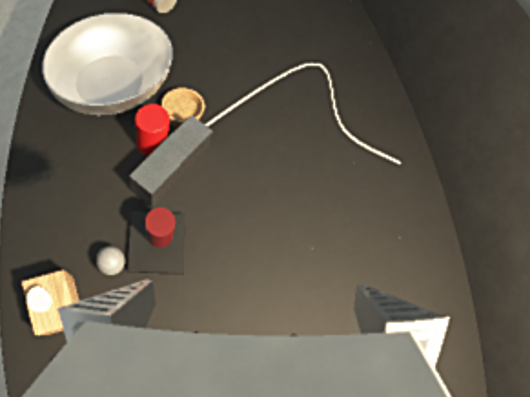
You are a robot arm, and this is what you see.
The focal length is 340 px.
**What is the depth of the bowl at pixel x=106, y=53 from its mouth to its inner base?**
about 7.2 cm

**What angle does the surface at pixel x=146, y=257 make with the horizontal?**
about 0 degrees

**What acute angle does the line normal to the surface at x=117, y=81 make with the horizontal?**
about 90 degrees

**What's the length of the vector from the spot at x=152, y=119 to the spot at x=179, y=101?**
about 13.1 cm

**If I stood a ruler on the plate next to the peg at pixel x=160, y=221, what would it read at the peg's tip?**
about 6.2 cm

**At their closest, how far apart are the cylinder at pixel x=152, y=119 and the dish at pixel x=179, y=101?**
about 2.2 cm

